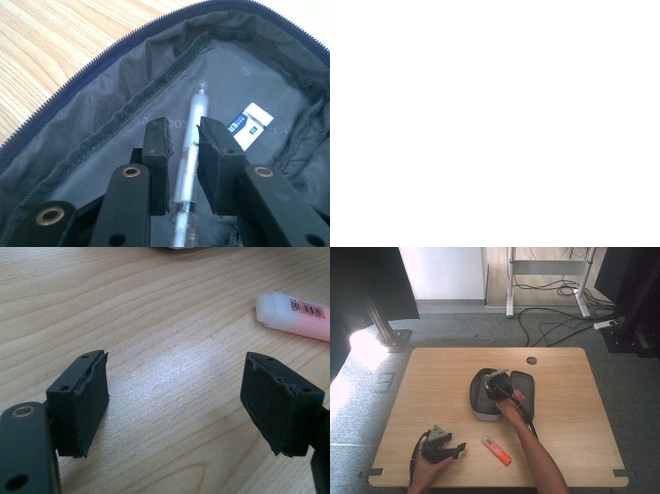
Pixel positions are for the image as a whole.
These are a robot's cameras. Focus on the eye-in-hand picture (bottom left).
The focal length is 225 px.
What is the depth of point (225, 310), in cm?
14.9
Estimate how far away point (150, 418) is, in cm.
10.5
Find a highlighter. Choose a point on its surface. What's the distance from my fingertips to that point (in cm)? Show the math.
Where the fingertips would meet: at (180, 374), depth ~ 11.2 cm
Highlighter: at (325, 322), depth ~ 14.0 cm
Ahead = object depth - fingertip depth = 14.0 - 11.2 = 2.8 cm
Right of the fingertips ~ 9.4 cm
Down from the fingertips ~ -3.2 cm
Total distance = sqrt(ahead**2 + right**2 + down**2) = sqrt(2.8**2 + 9.4**2 + (-3.2)**2) = 10.3 cm
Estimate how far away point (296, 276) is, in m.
0.18
